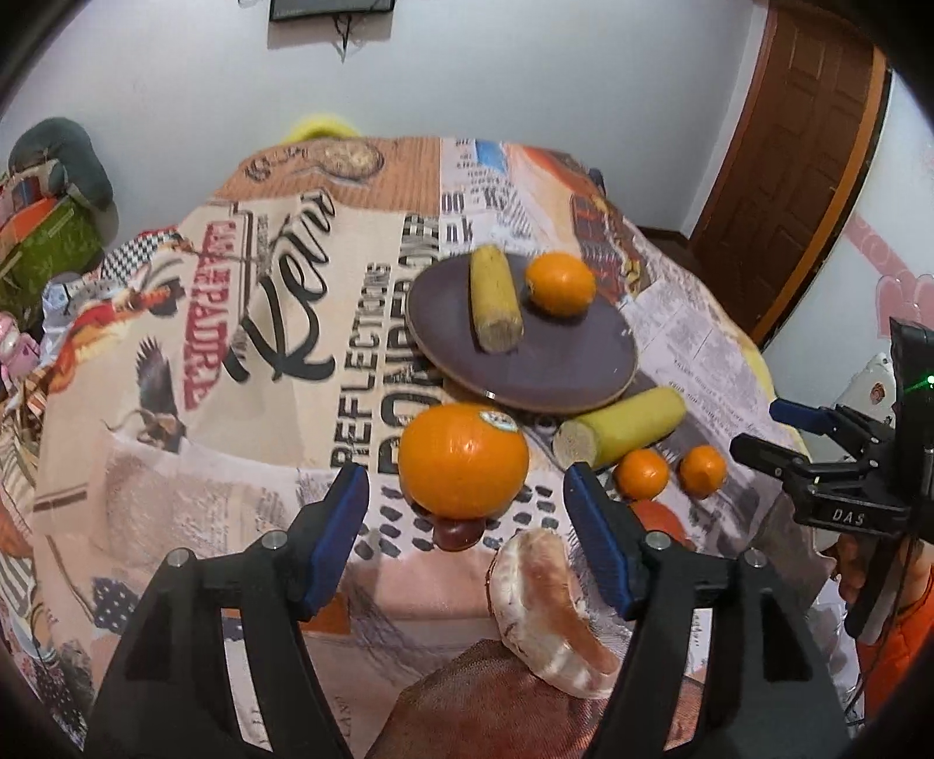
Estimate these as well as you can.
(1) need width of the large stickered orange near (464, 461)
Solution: My estimate is 6.3 cm.
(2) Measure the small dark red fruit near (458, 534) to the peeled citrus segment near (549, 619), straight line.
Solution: 6.3 cm or so.
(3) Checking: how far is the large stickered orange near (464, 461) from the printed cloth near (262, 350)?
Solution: Somewhere around 17.4 cm.
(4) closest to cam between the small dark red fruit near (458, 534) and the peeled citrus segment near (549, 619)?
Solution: That would be the peeled citrus segment.
